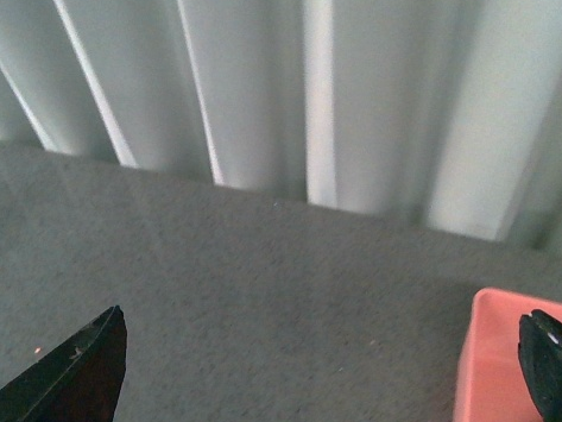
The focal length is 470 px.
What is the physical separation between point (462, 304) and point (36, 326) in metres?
0.48

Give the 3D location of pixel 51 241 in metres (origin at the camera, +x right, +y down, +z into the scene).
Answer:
(-0.307, 0.041, 0.626)

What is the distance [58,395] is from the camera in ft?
0.24

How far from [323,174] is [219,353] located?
0.822 ft

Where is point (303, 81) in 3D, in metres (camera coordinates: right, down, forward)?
(0.026, -0.148, 0.544)

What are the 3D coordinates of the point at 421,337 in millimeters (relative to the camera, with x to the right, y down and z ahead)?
(146, 131, 491)

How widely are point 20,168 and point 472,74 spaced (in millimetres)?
665

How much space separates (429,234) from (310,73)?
9.74 inches

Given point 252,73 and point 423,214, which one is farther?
point 423,214

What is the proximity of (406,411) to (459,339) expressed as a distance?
3.86 inches

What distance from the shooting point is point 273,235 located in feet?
1.98

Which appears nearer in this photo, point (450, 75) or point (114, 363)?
point (114, 363)

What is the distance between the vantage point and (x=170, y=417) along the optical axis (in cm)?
45.0

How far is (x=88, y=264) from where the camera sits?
1.945 ft

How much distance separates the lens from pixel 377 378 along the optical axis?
0.46 meters

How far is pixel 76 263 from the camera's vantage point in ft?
1.96

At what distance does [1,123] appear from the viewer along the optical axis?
77.7 cm

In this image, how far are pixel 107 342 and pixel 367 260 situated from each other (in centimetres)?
49.7

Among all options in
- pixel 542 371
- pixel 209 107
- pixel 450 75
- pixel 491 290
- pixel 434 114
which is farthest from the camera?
pixel 209 107

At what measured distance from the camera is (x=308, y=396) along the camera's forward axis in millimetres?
456

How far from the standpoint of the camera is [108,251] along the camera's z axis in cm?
60.6

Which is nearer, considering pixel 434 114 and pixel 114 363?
pixel 114 363

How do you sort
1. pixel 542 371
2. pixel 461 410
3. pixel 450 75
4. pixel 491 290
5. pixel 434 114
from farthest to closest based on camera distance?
1. pixel 434 114
2. pixel 450 75
3. pixel 491 290
4. pixel 461 410
5. pixel 542 371
